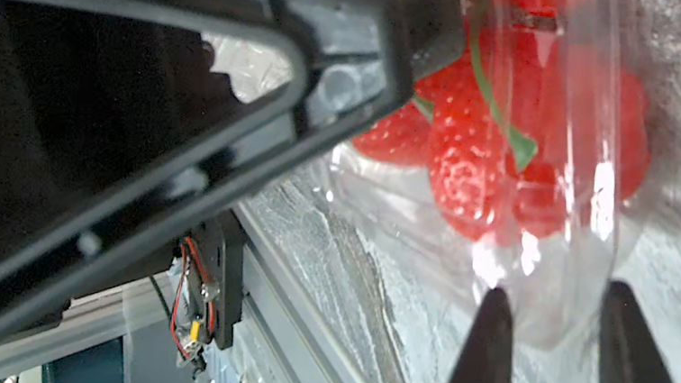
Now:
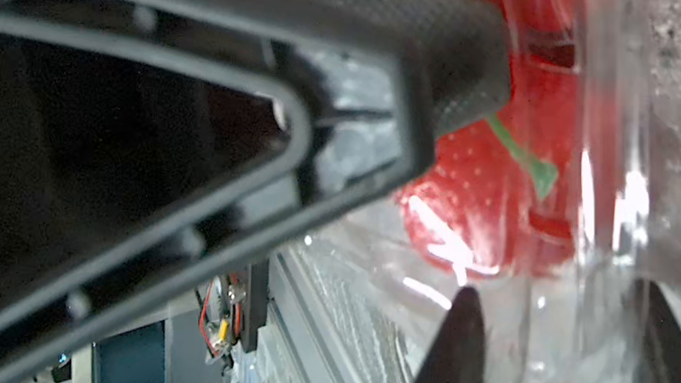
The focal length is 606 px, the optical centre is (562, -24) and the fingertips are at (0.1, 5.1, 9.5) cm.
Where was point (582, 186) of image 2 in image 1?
[567, 140]
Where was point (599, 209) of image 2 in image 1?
[582, 158]
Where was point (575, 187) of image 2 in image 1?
[560, 141]
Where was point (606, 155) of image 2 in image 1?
[588, 111]
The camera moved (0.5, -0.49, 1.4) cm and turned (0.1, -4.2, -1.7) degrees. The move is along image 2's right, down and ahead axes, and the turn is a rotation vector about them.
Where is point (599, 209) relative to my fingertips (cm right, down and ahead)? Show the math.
Same point in image 1: (582, 158)
Lens distortion: small
With the camera's turn undone = (582, 158) rotated by (-0.1, 4.2, 1.7) degrees = (621, 161)
Parallax in y = 161 - 209 = -48 px
Pixels from centre = 161 - (-24) = 185 px
Depth = (focal length × move down - pixels from centre × move ahead) / parallax = (606 × (-0.49) - 185 × 1.4) / (-48) = (-296.94 - 259) / (-48) = -555.94 / (-48) = 11.6 cm
Right of the camera ≈ 0.7 cm
Down from the camera ≈ 4.2 cm
Offset = (right, down, depth) - fingertips = (0.7, 4.2, 11.6) - (0.1, 5.1, 9.5) = (0.6, -0.9, 2.1) cm
Between the fingers? no
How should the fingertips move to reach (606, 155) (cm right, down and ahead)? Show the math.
Same point in image 1: (588, 111)
Lens distortion: small
With the camera's turn undone = (588, 111) rotated by (-0.1, 4.2, 1.7) degrees = (629, 114)
Parallax in y = 114 - 155 = -41 px
Pixels from centre = 114 - (-24) = 138 px
Depth = (focal length × move down - pixels from centre × move ahead) / parallax = (606 × (-0.49) - 138 × 1.4) / (-41) = (-296.94 - 193.2) / (-41) = -490.14 / (-41) = 12.0 cm
Right of the camera ≈ 0.9 cm
Down from the camera ≈ 3.3 cm
Offset = (right, down, depth) - fingertips = (0.9, 3.3, 12.0) - (0.1, 5.1, 9.5) = (0.8, -1.8, 2.5) cm
Between the fingers? no
